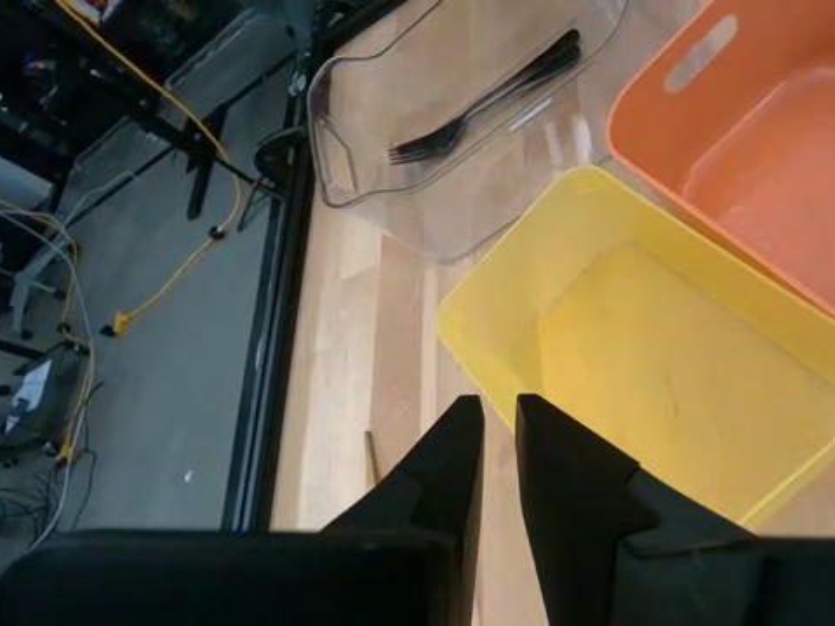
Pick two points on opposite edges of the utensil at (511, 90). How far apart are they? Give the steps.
Real size ≈ 17.9 cm
Endpoints: (399, 165), (579, 45)
Size in pixels = sqrt((579 - 399)^2 + (165 - 45)^2) = 216 px
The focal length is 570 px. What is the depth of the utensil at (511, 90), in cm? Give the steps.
Depth = focal length * real size / size in pixels = 570 * 17.9 / 216 = 47.2 cm
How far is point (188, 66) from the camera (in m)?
3.600
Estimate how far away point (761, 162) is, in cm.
31.4
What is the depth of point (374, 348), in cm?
44.6
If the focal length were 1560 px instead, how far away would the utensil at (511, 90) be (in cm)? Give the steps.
Depth = focal length * real size / size in pixels = 1560 * 17.9 / 216 = 129.3 cm
